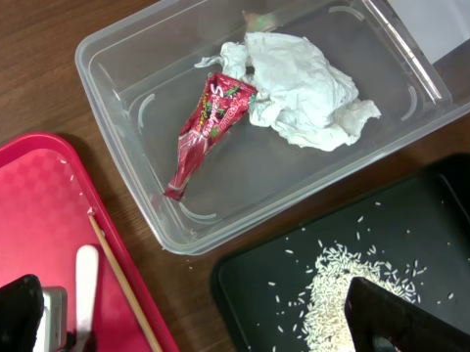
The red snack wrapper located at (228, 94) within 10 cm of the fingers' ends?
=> no
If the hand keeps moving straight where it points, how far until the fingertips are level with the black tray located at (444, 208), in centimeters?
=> 19.9 cm
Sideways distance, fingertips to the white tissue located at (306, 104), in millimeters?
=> 97 mm right
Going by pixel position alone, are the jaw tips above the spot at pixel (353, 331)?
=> yes
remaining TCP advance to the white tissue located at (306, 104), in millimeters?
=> 204 mm
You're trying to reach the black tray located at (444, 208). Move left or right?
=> right
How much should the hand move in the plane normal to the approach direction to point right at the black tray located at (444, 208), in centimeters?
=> 24.6 cm right; 8.8 cm down
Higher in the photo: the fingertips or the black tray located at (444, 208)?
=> the black tray located at (444, 208)
